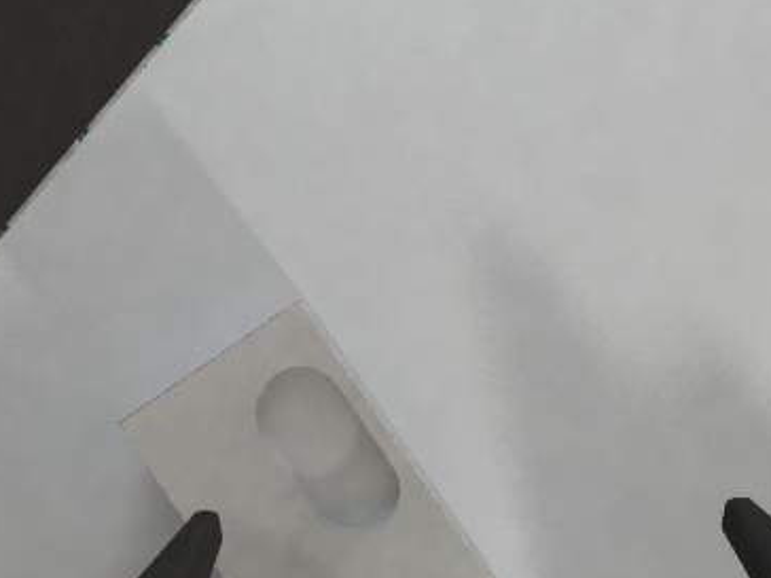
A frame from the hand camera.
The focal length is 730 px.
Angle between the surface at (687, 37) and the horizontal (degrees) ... 0
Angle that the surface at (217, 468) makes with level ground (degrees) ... 0
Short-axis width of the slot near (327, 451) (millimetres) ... 31
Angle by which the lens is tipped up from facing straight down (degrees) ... 4
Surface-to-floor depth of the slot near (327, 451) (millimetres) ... 11
